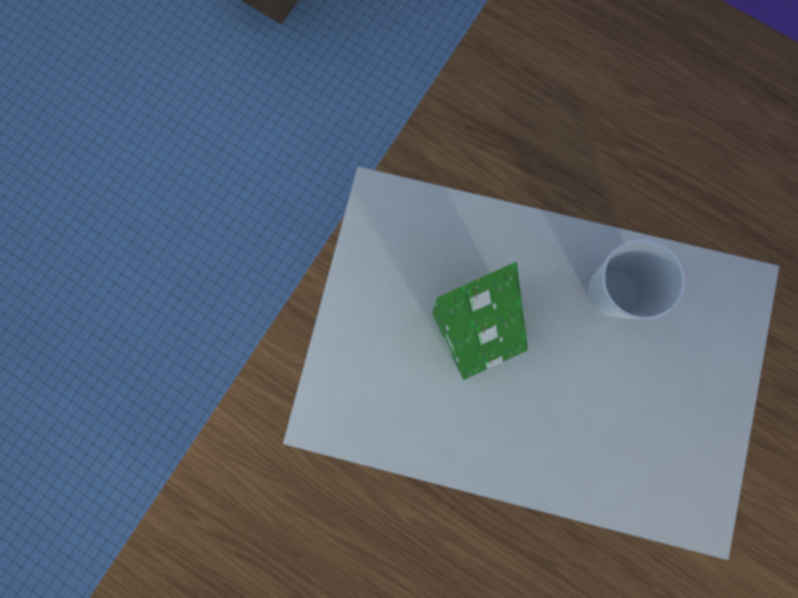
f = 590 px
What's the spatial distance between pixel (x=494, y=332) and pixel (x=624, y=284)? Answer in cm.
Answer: 18.2
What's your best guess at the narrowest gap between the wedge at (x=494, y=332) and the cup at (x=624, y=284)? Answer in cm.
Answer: 8.5
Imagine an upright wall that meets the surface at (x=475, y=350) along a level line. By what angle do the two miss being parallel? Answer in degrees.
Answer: 32
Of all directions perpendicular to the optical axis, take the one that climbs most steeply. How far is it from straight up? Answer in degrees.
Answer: 83
